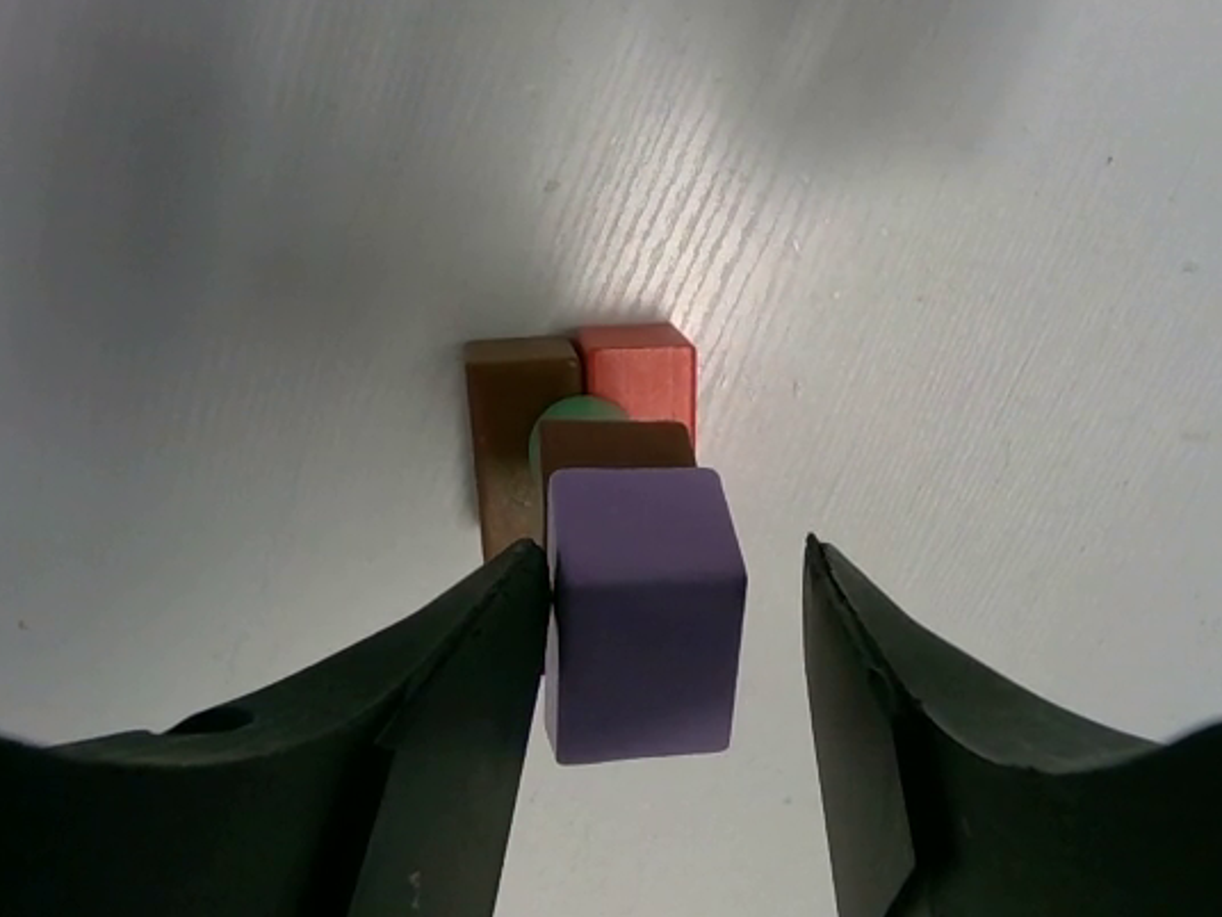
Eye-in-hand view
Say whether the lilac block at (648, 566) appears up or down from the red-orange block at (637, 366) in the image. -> down
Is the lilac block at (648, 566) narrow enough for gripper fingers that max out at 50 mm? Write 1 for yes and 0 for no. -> 1
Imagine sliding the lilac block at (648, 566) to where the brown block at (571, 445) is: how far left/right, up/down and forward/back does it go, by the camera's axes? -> 17 mm left, then 19 mm up, then 30 mm forward
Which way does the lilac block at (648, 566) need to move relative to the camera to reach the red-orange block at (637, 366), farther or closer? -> farther
